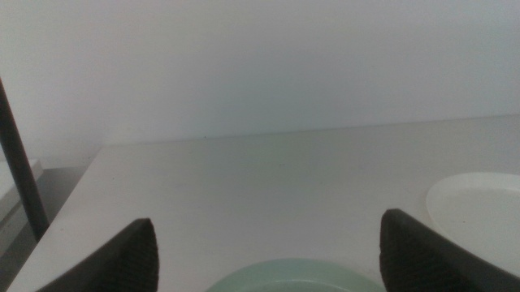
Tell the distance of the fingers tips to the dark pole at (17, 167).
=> The gap is 369 mm.
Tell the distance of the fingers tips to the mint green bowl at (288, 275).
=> The gap is 247 mm.
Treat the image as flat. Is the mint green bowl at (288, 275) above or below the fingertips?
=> The mint green bowl at (288, 275) appears below the fingertips in the image.
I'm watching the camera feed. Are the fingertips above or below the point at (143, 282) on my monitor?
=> In the camera image, the fingertips are above the point at (143, 282).
